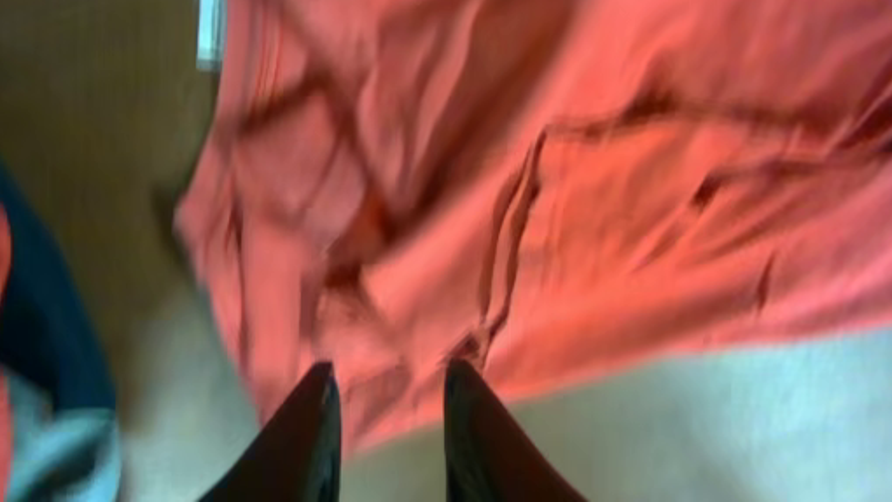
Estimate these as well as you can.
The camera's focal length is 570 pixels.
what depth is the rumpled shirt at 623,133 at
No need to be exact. 23 cm
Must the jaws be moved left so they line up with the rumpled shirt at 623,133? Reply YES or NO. NO
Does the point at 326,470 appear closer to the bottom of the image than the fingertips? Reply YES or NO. YES
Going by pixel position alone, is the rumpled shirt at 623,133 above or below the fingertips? above
